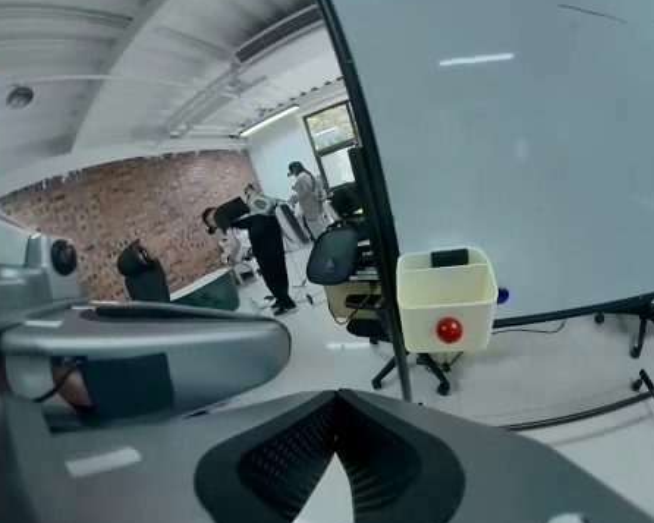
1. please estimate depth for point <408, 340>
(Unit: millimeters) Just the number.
258
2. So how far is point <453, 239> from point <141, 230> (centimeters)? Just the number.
352.1
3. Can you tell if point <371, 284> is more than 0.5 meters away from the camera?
yes
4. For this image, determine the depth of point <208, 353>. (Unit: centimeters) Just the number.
7.8
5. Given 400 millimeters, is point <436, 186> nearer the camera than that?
yes
